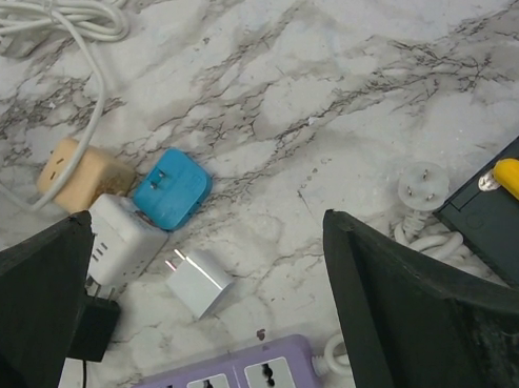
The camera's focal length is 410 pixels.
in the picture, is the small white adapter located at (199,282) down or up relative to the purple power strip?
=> Up
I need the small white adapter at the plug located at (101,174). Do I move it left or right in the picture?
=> Left
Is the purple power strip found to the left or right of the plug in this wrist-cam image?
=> Right
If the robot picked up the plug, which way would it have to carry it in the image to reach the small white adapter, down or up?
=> Down
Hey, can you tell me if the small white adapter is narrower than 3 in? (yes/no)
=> Yes
